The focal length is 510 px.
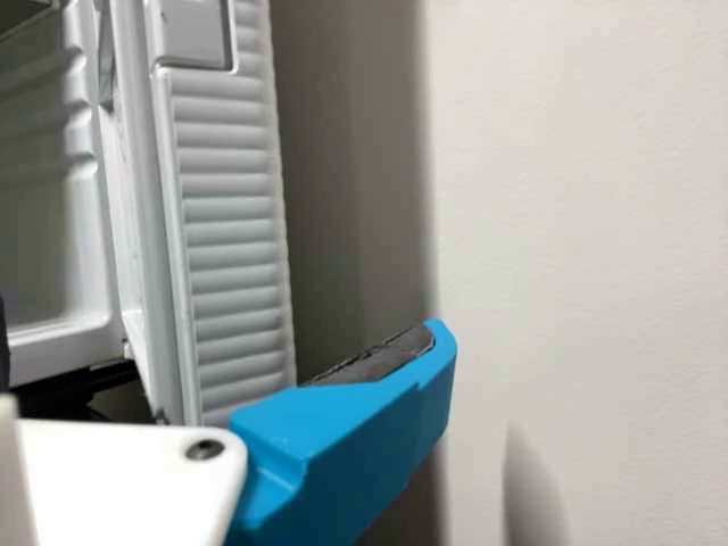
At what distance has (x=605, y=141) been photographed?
0.125 meters

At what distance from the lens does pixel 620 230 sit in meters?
0.124

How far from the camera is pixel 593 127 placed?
0.416ft

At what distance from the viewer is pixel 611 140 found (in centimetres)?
12.4

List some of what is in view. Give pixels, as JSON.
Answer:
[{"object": "incubator", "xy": [51, 337]}]

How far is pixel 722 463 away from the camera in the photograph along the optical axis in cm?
11.3
